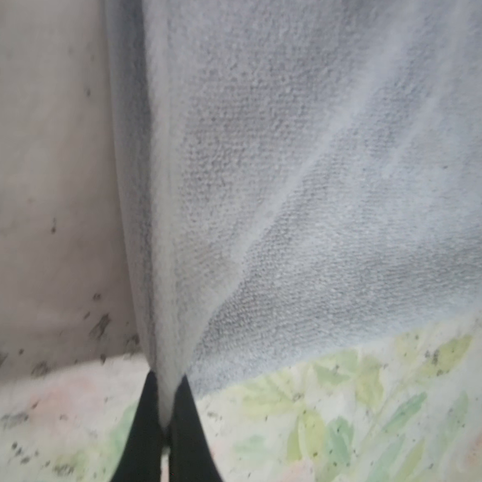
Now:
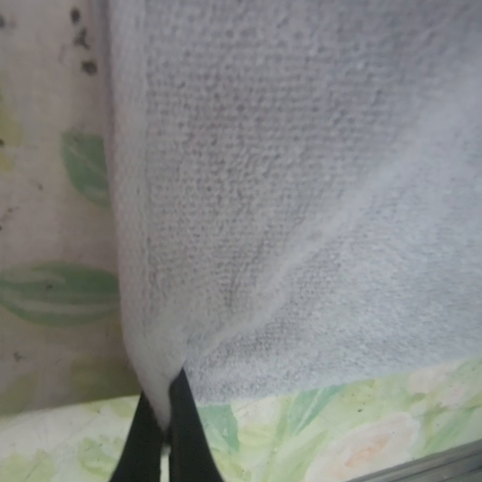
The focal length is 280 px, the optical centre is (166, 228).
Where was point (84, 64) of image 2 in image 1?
[22, 459]
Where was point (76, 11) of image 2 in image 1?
[15, 443]
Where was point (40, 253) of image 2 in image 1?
out of view
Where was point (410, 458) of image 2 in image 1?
out of view
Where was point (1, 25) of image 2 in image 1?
out of view
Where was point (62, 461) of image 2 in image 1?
out of view
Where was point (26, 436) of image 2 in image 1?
out of view
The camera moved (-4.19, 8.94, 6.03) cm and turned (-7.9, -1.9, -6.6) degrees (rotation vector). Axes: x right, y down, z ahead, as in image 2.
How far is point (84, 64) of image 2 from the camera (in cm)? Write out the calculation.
Match in image 1: (22, 459)
Lens distortion: small, but non-square pixels can throw off triangulation
Estimated depth ≈ 5.6 cm
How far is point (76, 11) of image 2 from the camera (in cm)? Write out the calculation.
Match in image 1: (15, 443)
Lens distortion: small, but non-square pixels can throw off triangulation
Estimated depth ≈ 5.2 cm
